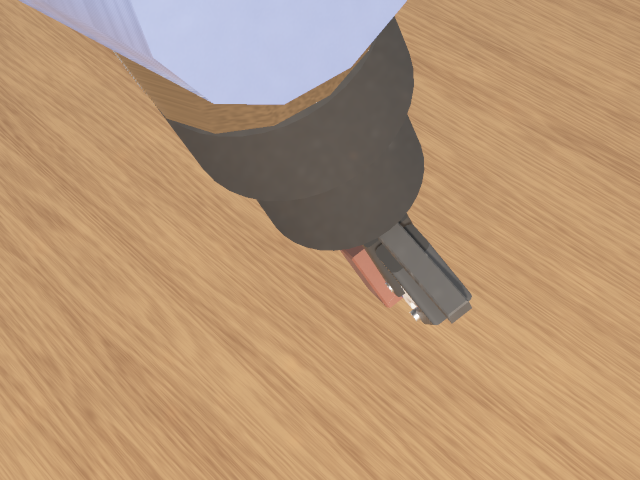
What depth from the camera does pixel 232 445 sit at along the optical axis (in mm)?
561

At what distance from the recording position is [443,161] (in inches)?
29.16

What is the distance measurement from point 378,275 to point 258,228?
0.874 feet

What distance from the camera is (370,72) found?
1.040 ft

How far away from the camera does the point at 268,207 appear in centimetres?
37.3

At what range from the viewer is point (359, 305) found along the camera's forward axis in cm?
63.6

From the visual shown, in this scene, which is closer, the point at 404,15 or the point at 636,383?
the point at 636,383

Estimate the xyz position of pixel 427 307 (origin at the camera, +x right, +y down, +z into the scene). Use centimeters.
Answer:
(3.4, 2.2, 38.0)

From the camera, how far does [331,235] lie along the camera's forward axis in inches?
14.81

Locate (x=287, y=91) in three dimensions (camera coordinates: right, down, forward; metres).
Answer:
(-0.007, -0.033, 0.261)

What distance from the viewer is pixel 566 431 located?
1.836 feet

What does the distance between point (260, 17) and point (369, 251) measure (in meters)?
0.159

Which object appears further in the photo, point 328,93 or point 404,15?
point 404,15

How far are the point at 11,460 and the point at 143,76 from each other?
1.024 ft

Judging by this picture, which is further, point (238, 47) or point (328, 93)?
point (328, 93)

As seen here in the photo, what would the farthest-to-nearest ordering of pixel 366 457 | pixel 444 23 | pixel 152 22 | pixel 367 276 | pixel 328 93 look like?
pixel 444 23 → pixel 366 457 → pixel 367 276 → pixel 328 93 → pixel 152 22

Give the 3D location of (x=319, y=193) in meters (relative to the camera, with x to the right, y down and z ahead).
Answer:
(0.000, -0.013, 0.340)

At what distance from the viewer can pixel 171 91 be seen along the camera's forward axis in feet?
0.987

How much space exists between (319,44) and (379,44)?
58 millimetres

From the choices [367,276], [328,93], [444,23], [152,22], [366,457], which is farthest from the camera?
[444,23]

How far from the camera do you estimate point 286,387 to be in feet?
1.935

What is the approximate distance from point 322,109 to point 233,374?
308 millimetres

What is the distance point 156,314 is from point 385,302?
229 mm
